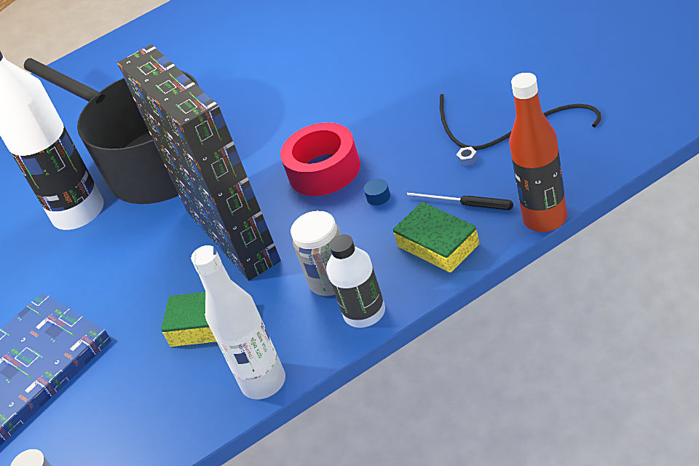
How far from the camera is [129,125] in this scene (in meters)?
1.785

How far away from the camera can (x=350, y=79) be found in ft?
5.867

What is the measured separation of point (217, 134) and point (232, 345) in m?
0.269

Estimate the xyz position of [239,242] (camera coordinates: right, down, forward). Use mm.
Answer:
(-148, 12, 1453)

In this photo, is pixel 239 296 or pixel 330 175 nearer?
pixel 239 296

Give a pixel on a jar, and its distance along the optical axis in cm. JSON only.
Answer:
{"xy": [315, 248], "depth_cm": 137.9}

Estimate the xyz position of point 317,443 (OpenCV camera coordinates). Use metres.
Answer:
(-0.074, 0.477, 2.434)

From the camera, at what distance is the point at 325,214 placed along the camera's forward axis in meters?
1.398

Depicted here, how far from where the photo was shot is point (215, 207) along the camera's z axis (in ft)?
4.623

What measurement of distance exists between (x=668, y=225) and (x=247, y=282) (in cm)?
148.6

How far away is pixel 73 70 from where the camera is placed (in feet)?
6.624

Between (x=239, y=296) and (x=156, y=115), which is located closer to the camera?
(x=239, y=296)

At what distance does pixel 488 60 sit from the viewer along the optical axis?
1733 millimetres

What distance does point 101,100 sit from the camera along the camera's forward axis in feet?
5.676

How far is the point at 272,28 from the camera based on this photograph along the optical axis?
1959 mm

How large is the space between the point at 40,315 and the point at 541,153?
73.2cm

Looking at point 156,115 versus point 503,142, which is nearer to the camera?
point 156,115

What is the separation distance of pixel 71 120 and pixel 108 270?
16.75 inches
